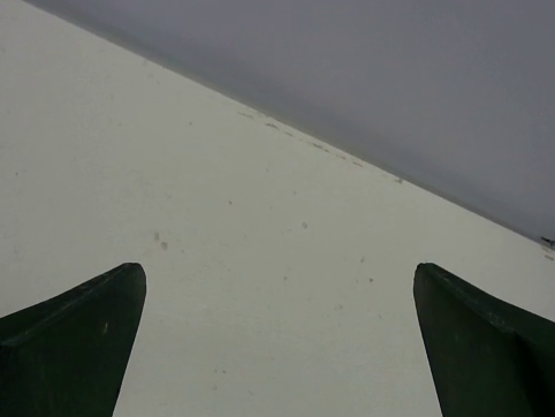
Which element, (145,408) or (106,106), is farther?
(106,106)

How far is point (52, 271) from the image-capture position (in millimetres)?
365

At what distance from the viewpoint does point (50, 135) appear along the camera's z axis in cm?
43.2

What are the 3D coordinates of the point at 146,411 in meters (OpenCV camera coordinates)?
(-0.099, 0.155, 0.342)

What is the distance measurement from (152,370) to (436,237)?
1.579ft

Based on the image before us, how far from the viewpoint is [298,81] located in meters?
0.621

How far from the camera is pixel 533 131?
68.5 centimetres

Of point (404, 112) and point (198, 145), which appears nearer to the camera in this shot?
point (198, 145)

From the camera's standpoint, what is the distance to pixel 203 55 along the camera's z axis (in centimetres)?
59.1

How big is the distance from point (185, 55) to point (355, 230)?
0.316 meters

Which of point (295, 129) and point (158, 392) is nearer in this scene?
point (158, 392)

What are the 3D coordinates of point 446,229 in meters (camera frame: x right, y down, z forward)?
(0.272, 0.034, 0.708)

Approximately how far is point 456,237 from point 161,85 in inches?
19.64

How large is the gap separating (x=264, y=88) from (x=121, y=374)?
543 millimetres

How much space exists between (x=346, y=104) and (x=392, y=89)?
6.8 centimetres

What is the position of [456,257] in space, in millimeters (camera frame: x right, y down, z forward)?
(279, 76, 682)

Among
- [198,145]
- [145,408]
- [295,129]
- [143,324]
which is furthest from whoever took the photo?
[295,129]

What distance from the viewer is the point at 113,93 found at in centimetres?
50.0

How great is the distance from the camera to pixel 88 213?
1.337 ft

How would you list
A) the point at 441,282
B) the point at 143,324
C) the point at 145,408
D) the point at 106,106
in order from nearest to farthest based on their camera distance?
the point at 441,282 → the point at 145,408 → the point at 143,324 → the point at 106,106

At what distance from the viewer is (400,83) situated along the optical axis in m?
0.622

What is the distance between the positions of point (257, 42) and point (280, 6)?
0.056 meters

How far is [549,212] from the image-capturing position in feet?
2.776
